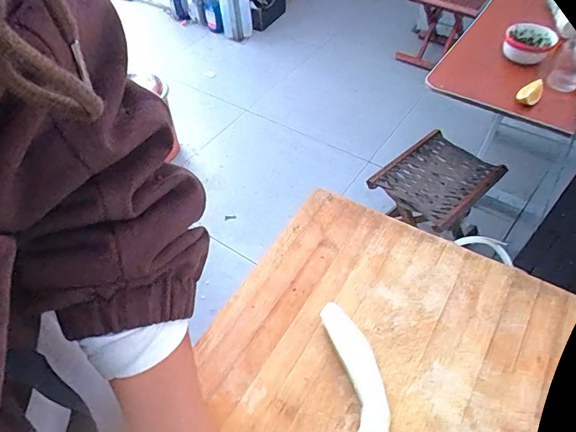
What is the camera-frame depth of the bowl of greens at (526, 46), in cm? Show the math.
Edge pixels: (502, 43), (557, 43)
Real size across the view ≈ 15.9 cm
Size in pixels = 557 - 502 = 55 px
Focal length ≈ 410 px
Distance = focal length · real size / size in pixels = 410 · 15.9 / 55 = 118.5 cm
